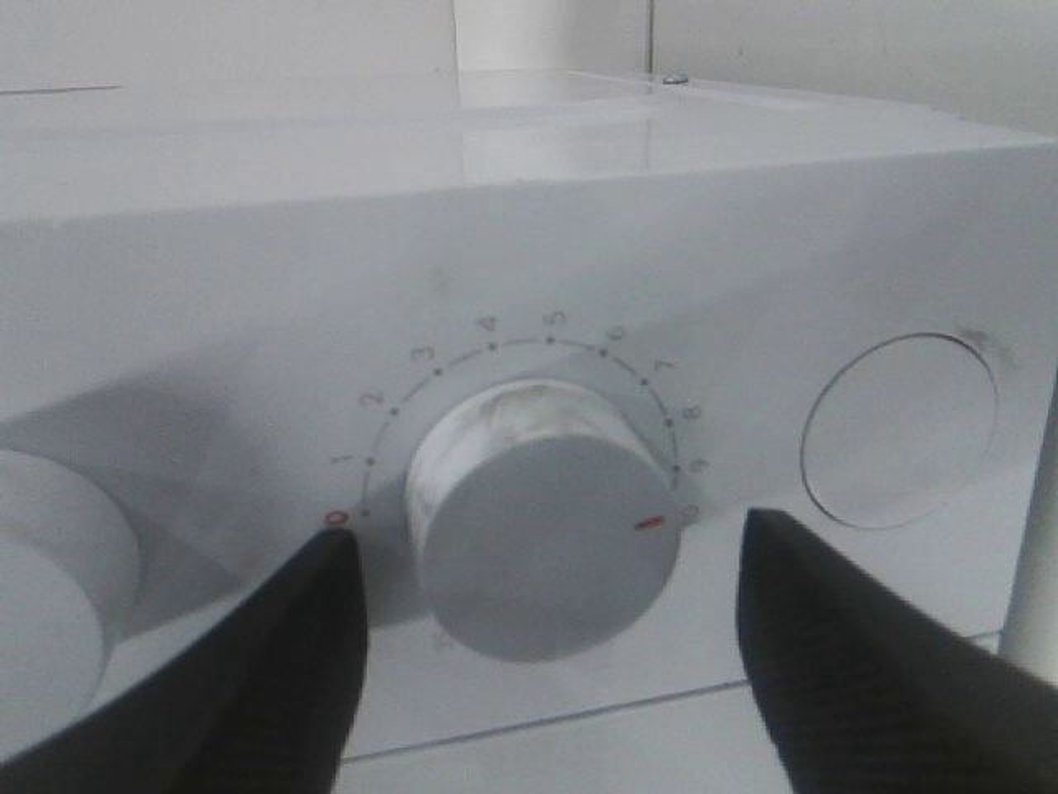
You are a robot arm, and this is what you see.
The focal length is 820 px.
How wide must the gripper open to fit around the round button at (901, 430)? 3.5 centimeters.
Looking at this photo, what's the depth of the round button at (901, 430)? 13.4 centimeters.
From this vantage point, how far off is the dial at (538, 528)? 11.0 centimeters.
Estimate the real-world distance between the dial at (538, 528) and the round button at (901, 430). 6.5 centimeters.
